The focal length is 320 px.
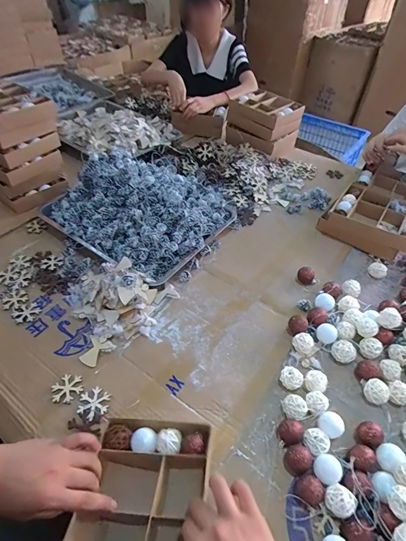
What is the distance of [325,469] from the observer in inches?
18.57

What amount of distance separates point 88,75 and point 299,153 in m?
1.14

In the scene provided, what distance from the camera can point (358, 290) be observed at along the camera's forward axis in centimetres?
69.9

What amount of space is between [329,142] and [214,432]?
216.0 centimetres

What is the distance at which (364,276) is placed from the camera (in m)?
0.77

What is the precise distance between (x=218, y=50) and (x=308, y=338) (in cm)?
132.3

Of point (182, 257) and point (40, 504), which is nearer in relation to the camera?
point (40, 504)

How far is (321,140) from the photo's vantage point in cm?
216.8

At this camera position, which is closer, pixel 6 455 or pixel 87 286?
pixel 6 455

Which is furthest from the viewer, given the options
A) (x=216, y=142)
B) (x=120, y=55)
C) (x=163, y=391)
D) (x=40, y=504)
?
(x=120, y=55)

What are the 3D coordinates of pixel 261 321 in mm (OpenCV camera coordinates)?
(122, 106, 668)

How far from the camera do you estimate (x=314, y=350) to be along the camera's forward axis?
2.048 feet

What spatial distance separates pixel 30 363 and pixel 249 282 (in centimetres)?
47.1

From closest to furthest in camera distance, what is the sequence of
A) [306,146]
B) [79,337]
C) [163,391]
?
1. [163,391]
2. [79,337]
3. [306,146]

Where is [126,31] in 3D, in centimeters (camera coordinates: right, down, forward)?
(-53.4, -166.0, 222.7)

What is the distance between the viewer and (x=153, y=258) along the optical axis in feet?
2.42

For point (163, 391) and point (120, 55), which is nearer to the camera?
point (163, 391)

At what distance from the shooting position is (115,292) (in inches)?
26.37

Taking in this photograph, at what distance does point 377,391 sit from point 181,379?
0.34m

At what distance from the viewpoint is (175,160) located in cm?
102.2

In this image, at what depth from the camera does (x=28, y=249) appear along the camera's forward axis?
790 mm

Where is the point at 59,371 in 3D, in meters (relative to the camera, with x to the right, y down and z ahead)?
(-0.262, 0.185, 0.586)

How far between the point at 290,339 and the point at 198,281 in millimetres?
241
